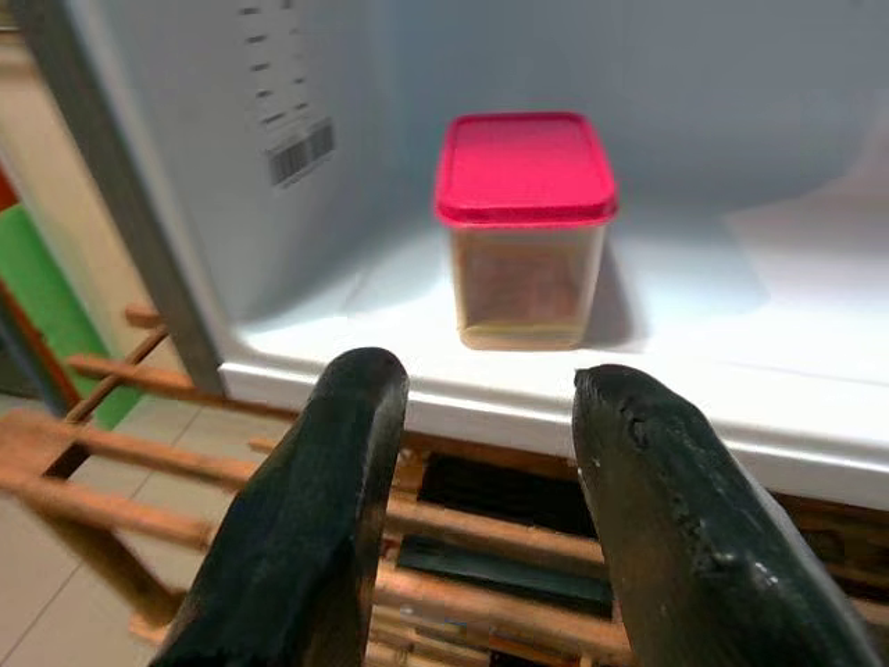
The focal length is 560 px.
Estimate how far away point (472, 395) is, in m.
0.20
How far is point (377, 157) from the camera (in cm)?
32.6
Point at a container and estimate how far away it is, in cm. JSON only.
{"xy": [524, 229], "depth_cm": 17.7}
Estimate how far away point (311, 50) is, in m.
0.26
